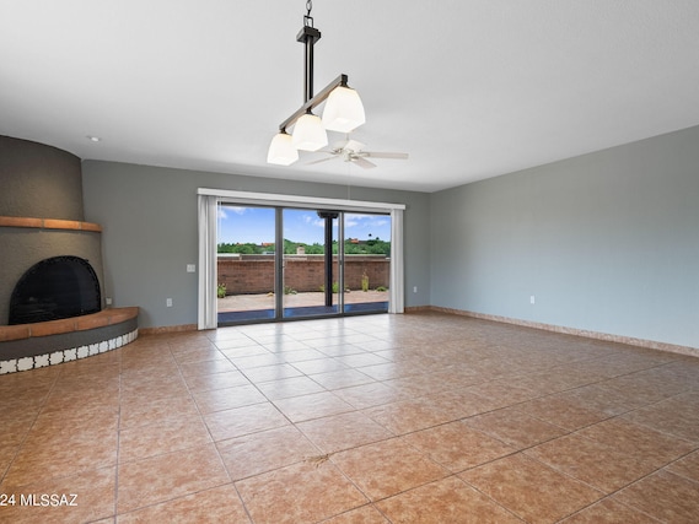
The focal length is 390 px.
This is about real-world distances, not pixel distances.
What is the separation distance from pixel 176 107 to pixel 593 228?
5.26 m

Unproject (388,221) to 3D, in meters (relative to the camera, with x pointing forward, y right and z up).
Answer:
(8.01, 0.81, 0.83)

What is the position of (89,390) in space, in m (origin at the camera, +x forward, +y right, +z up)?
(3.43, -2.21, -1.10)

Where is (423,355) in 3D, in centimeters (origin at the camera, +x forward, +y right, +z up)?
(448, 85, -107)

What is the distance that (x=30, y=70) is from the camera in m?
3.03

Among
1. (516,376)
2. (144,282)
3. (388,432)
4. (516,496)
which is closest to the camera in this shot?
(516,496)

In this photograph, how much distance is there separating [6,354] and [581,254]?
6840mm

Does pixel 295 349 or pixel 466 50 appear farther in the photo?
pixel 295 349

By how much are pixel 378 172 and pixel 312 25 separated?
4202 millimetres

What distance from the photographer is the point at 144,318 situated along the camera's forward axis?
5884 millimetres

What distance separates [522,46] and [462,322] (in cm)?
487

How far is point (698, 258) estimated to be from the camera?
421 centimetres

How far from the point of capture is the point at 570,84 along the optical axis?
3.14 metres

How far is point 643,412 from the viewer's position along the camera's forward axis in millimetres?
2767

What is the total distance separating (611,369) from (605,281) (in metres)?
1.74

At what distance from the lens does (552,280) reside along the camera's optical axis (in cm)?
582

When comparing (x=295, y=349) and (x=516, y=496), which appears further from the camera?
(x=295, y=349)

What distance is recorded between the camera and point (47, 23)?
7.98 feet

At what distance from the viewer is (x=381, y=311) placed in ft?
25.6

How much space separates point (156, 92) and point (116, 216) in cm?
299

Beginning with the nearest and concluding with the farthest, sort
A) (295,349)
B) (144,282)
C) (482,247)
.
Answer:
(295,349), (144,282), (482,247)

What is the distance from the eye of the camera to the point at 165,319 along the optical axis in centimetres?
603

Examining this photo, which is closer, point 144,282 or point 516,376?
point 516,376
